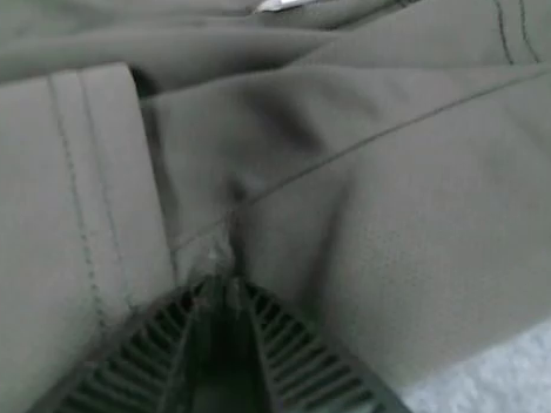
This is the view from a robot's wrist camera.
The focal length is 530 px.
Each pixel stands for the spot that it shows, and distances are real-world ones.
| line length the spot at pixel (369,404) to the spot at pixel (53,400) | 5.1cm |
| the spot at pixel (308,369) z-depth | 9.8cm |
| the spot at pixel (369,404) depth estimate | 8.9cm |
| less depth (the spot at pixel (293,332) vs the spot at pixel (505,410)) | The spot at pixel (293,332) |
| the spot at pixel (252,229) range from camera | 14.1cm |
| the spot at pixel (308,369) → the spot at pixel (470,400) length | 6.3cm |
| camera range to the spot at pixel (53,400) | 8.6cm |
